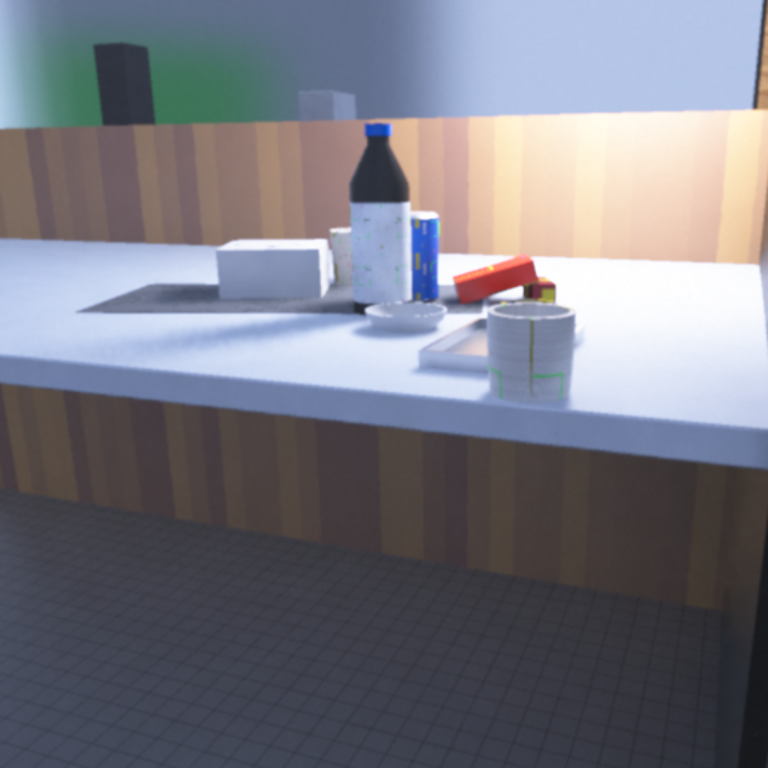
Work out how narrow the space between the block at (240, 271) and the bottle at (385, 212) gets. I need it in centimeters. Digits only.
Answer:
10.1
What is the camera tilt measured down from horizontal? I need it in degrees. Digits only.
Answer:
15
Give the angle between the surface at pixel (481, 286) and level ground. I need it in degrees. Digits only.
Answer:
90
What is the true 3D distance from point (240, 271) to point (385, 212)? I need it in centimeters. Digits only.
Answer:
25.5
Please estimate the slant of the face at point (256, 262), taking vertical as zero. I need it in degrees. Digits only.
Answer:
0
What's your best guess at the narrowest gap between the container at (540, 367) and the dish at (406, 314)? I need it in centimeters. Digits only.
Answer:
19.9
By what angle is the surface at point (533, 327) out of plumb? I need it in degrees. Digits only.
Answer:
0
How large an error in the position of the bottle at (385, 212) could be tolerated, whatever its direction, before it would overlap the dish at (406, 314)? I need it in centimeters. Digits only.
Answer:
2.4
